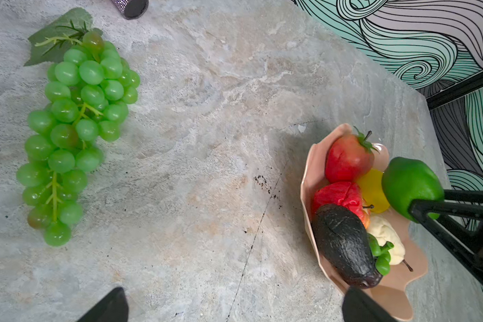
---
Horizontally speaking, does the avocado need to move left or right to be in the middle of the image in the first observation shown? left
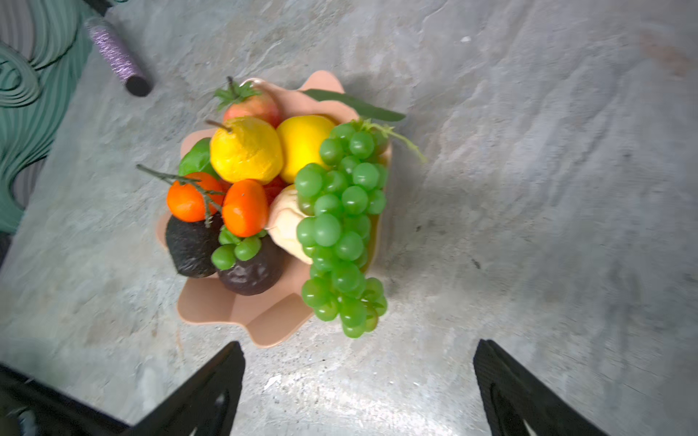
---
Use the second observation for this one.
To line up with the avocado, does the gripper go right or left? left
